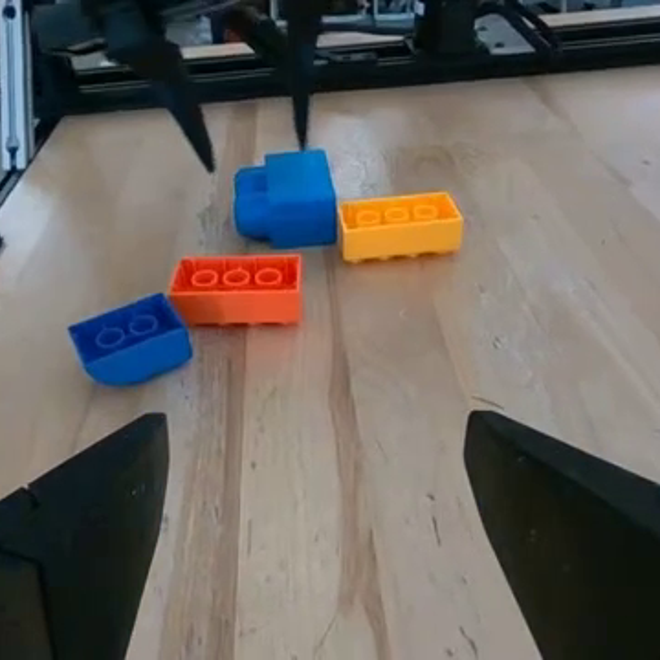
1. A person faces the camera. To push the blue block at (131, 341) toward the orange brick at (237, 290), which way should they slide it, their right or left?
left
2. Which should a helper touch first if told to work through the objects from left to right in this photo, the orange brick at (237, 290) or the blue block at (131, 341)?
the blue block
